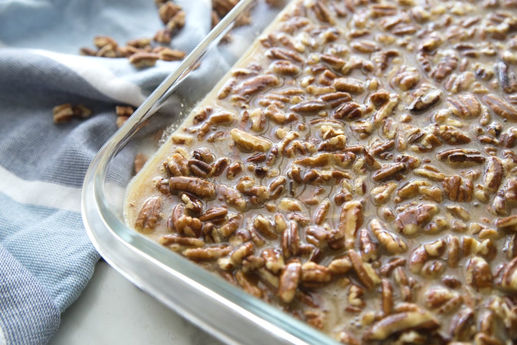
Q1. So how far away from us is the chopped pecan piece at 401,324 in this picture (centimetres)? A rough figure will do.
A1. The distance between the lens and the chopped pecan piece at 401,324 is 26 cm.

